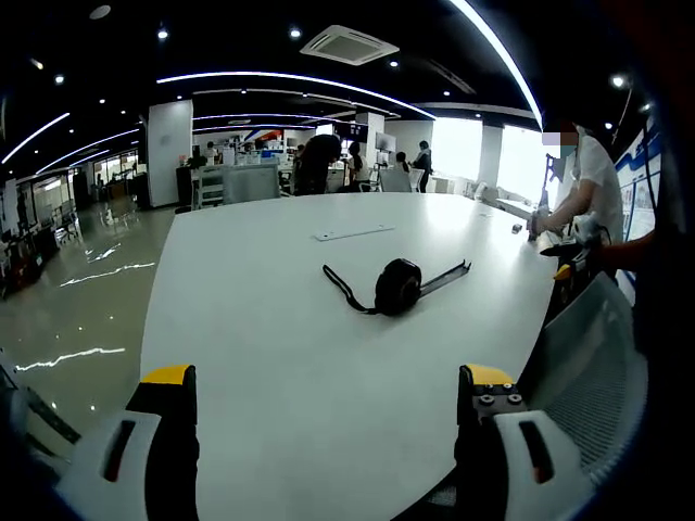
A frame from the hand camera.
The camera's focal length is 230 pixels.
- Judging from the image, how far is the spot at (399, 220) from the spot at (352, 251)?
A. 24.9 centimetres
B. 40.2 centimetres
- B.
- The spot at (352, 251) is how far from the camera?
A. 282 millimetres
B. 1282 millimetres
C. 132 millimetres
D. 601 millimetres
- D.
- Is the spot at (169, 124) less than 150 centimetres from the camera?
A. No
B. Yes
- A.
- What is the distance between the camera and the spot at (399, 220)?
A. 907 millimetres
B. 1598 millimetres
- A.
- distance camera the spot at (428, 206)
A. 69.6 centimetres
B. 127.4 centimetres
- B.
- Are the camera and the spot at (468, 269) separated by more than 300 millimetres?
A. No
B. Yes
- B.
